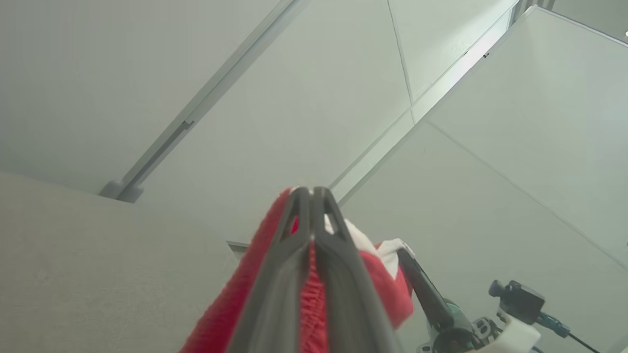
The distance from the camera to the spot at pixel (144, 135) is 79.5cm.
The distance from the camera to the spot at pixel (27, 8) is 49.4cm.
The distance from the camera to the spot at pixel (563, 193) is 102.6cm.
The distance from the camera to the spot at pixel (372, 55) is 114.8cm.
